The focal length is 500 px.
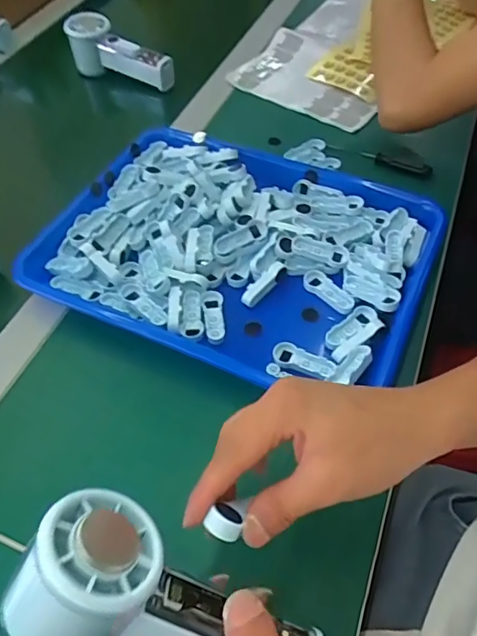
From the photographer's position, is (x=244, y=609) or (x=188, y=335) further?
(x=188, y=335)

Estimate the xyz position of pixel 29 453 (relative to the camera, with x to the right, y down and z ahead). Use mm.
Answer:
(-156, 102, 375)

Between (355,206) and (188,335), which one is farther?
(355,206)

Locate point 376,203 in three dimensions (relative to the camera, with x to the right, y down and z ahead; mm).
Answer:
(132, -109, 476)

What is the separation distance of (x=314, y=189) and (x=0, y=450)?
35.5 cm

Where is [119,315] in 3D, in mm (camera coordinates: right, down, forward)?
(-96, -2, 406)

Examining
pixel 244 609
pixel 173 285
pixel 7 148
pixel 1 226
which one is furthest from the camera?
pixel 1 226

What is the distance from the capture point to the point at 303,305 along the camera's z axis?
0.430 metres

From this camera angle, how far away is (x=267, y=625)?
0.743 ft

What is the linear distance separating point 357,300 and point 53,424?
0.863ft

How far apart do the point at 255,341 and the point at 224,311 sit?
3.8 cm

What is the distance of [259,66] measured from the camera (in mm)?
640

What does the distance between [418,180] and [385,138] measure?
0.254ft

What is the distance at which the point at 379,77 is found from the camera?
24.37 inches

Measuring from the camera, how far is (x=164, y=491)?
0.385 meters

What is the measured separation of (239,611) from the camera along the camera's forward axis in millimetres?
229

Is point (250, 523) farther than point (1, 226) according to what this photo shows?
No

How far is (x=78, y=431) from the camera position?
390mm

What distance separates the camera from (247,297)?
1.399ft

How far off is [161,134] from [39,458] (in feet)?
1.120

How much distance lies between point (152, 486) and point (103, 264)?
18.9 centimetres

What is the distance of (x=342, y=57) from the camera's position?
2.023 ft

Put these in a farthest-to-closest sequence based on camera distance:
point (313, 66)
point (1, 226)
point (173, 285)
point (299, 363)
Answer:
point (1, 226) → point (313, 66) → point (173, 285) → point (299, 363)
